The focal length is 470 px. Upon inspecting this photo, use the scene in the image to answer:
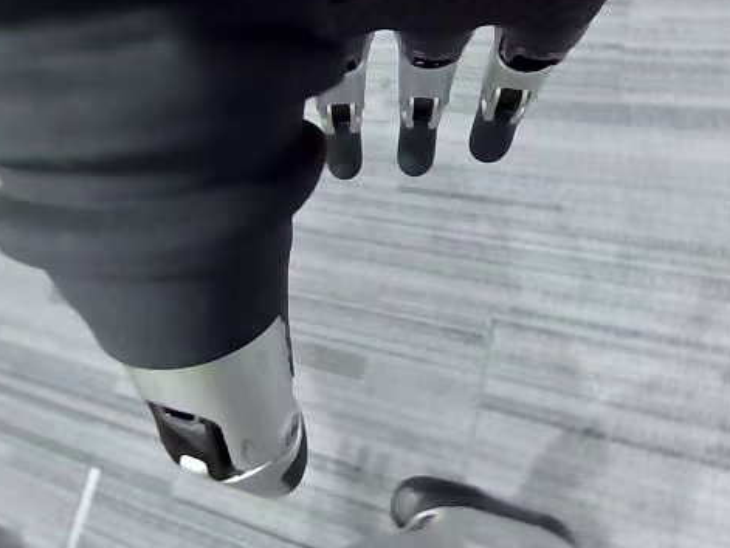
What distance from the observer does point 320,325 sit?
62.0 cm

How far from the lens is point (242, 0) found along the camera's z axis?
47 mm

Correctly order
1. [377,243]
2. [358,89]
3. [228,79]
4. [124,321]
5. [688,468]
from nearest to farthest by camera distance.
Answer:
[228,79], [124,321], [358,89], [688,468], [377,243]

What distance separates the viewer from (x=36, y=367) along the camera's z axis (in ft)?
2.39

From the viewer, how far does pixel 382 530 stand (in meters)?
0.54

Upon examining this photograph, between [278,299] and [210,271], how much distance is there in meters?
0.02

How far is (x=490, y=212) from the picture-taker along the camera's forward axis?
598 mm

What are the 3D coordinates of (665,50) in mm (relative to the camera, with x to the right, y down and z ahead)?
(381, -285, 593)

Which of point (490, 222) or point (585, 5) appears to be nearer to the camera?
point (585, 5)

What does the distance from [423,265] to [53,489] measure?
0.61 metres

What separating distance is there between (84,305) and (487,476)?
531 millimetres

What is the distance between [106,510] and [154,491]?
7.7cm

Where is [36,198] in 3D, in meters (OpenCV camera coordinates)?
(-0.043, -0.010, 0.061)

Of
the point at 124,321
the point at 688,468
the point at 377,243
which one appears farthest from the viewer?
the point at 377,243

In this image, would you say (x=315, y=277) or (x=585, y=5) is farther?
(x=315, y=277)

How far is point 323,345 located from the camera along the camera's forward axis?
2.006 feet

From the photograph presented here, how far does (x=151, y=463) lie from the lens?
2.096 feet

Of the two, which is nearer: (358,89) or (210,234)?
(210,234)

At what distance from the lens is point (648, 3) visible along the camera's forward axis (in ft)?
2.00

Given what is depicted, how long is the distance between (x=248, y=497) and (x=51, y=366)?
0.39m

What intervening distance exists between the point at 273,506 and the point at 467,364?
295 mm

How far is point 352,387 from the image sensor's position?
23.19 inches

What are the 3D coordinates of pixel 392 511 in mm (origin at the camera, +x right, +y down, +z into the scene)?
(32, 271, 538)
